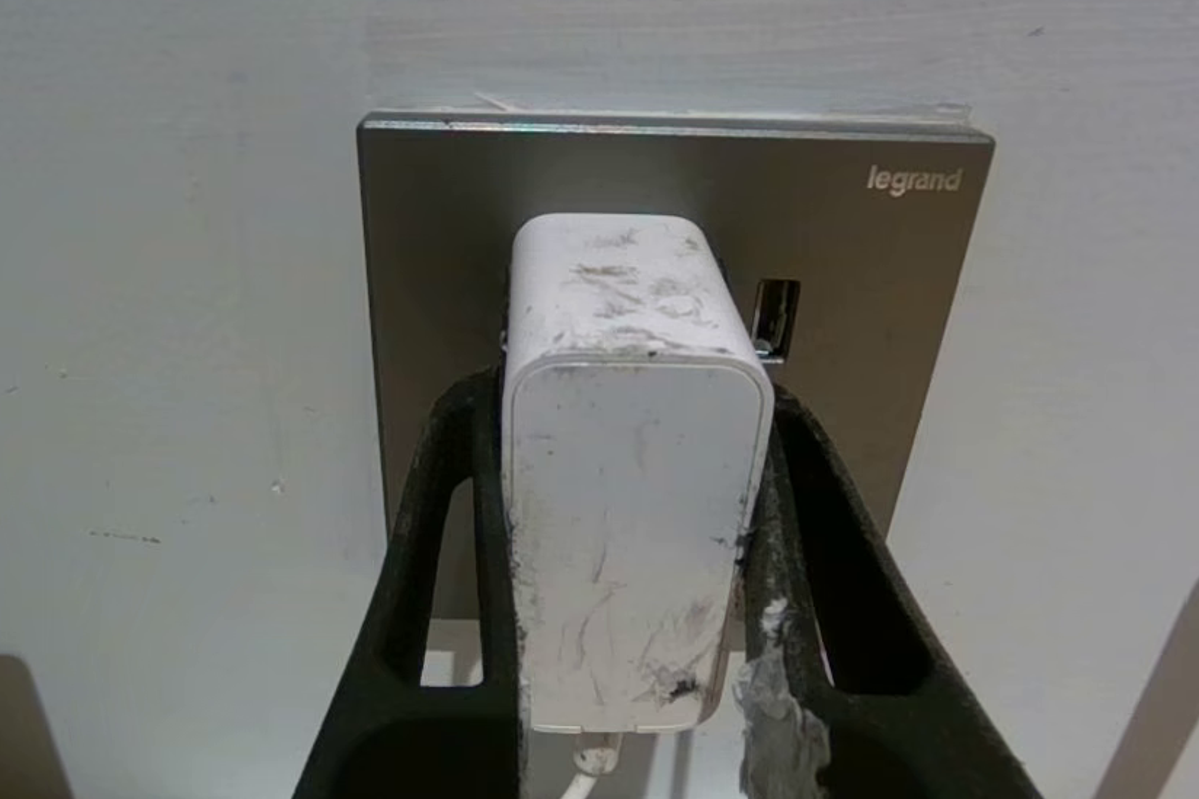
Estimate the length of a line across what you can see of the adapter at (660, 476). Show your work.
True size: about 3.0 cm
Edges: (501, 469), (760, 481)
Size in the image = sqrt((760 - 501)^2 + (481 - 469)^2) = 259 px
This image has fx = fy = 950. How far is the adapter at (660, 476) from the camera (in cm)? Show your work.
Depth = focal length * true size / size in the image = 950 * 3.0 / 259 = 11.0 cm
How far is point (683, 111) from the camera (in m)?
0.143
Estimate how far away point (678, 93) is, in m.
0.142
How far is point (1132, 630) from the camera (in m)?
0.195
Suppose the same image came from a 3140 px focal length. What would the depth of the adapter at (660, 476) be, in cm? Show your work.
Depth = focal length * true size / size in the image = 3140 * 3.0 / 259 = 36.4 cm
